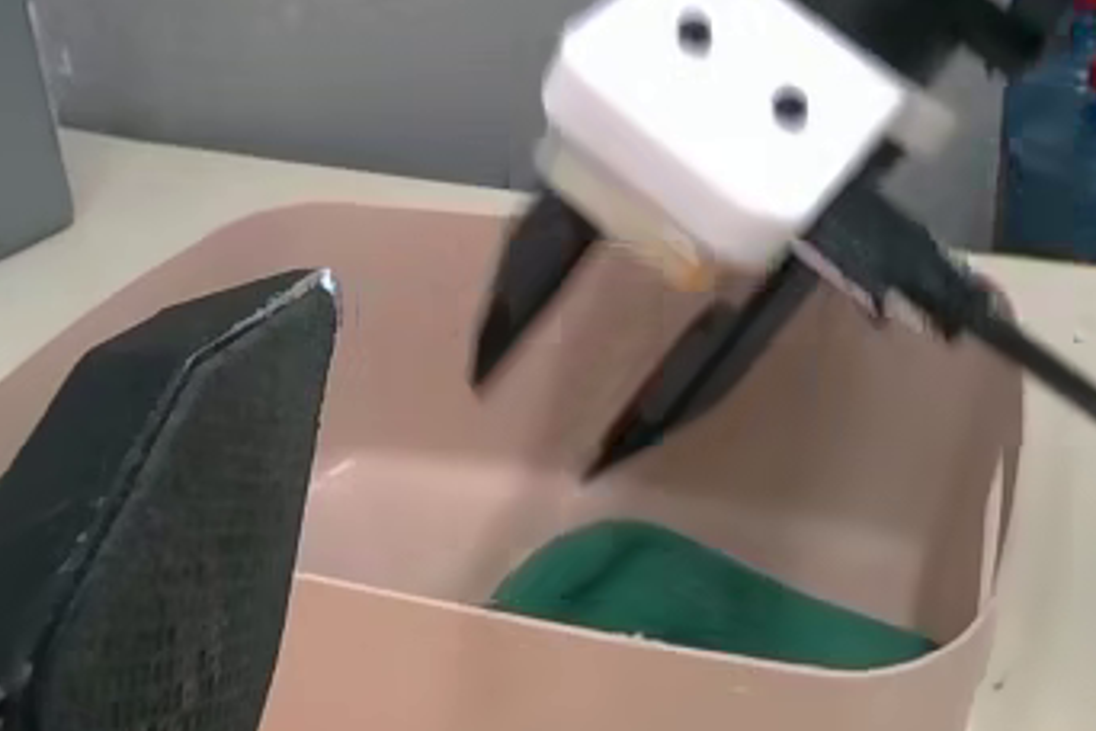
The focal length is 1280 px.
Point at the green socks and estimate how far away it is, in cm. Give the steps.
Pixel: (713, 578)
Endpoints: (528, 559), (922, 632)
Size in the image = √((922 − 528)² + (632 − 559)²) = 401 px
Actual size ≈ 10.1 cm
Depth = focal length × actual size / size in the image = 1280 × 10.1 / 401 = 32.2 cm
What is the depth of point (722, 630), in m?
0.307
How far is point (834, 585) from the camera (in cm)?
36.7
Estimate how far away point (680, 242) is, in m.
0.205
